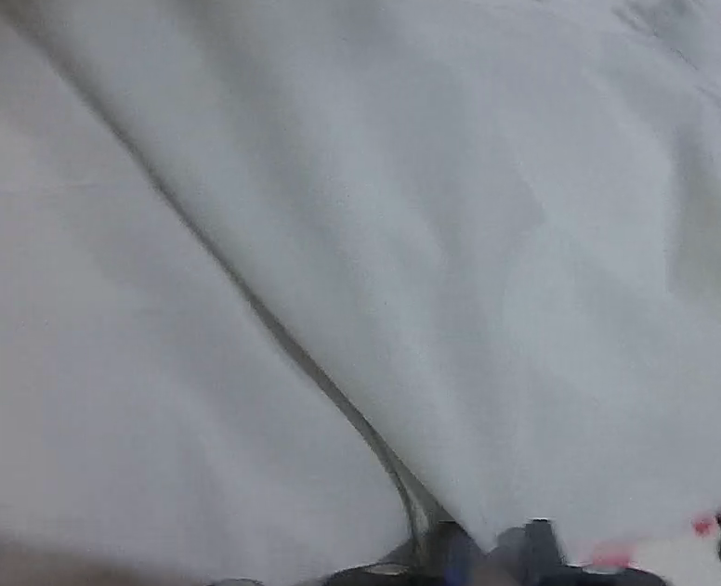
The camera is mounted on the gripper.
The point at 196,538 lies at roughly 0.14 meters from the camera.
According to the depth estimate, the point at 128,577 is 0.13 meters from the camera.
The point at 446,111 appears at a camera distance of 0.22 meters.
